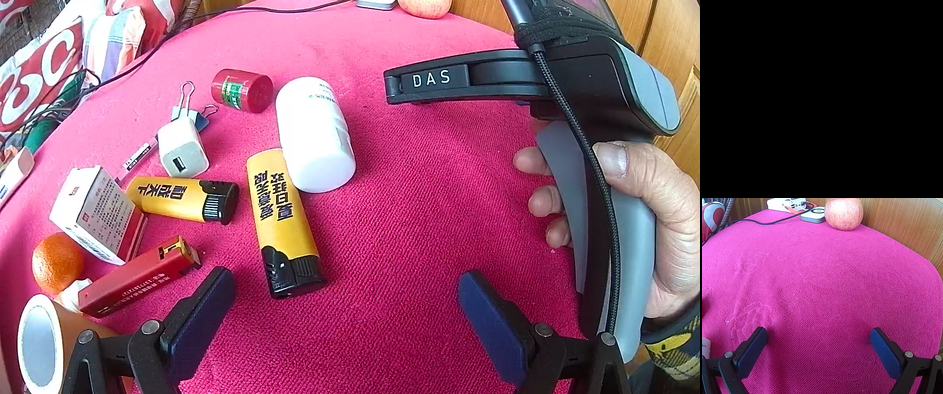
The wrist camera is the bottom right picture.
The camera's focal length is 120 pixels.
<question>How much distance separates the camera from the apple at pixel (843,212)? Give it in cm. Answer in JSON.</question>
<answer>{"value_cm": 18.7}</answer>
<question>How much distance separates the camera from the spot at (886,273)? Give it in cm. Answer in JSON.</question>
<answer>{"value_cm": 16.4}</answer>
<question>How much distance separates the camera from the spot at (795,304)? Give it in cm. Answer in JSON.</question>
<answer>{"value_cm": 13.2}</answer>
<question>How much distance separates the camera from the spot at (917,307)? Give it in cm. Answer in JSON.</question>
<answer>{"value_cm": 13.2}</answer>
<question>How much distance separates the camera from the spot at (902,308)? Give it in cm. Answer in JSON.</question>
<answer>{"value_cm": 13.1}</answer>
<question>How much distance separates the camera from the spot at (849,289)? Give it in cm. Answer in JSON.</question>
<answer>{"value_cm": 14.6}</answer>
